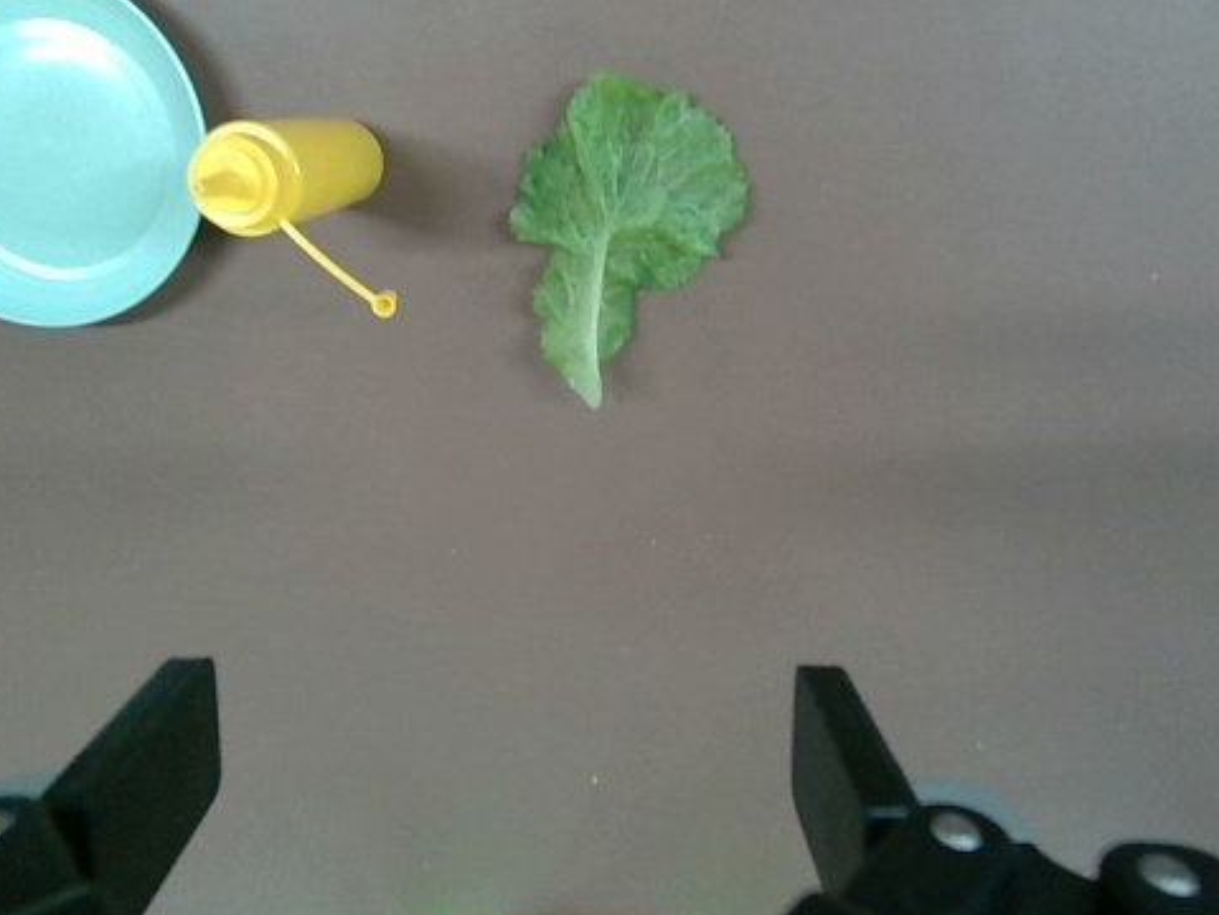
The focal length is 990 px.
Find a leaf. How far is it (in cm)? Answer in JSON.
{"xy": [633, 191], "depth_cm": 52.1}
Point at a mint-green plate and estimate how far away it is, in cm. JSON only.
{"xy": [29, 123], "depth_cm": 54.5}
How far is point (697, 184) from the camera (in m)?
0.523
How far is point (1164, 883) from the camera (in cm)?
9.4
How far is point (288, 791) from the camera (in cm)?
64.6
